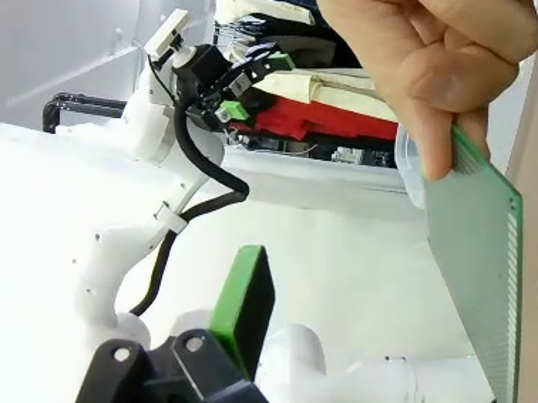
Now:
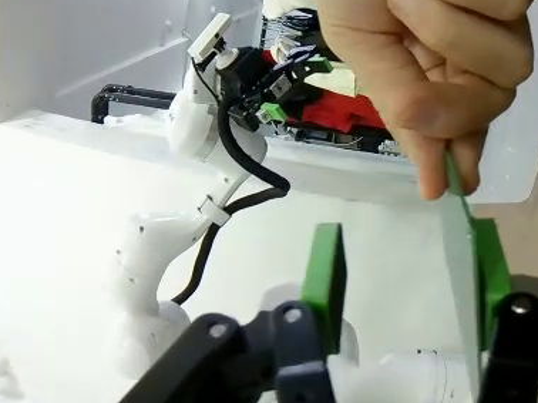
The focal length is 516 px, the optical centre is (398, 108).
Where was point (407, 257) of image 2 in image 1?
[365, 264]
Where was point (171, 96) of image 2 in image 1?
[123, 104]
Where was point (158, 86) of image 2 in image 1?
[109, 94]
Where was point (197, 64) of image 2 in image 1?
[153, 63]
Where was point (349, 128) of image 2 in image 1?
[303, 136]
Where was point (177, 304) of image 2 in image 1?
[135, 315]
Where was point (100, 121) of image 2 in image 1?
[52, 131]
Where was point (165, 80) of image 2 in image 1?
[116, 89]
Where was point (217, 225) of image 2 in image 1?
[174, 233]
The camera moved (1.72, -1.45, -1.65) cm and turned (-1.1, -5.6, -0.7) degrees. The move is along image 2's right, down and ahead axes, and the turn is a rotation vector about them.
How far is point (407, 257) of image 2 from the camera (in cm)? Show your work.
Same point in image 1: (365, 264)
Lens distortion: small
Corrected for the turn = (365, 264) rotated by (1.1, 5.6, 0.7) degrees = (414, 253)
Disparity in x = 414 - 407 = 7 px, too small to triangulate
Depth by eye ≈ 183.6 cm
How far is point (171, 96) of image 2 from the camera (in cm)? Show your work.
Same point in image 1: (123, 104)
Lens distortion: too large to triangulate
Depth by eye ≈ 215.8 cm
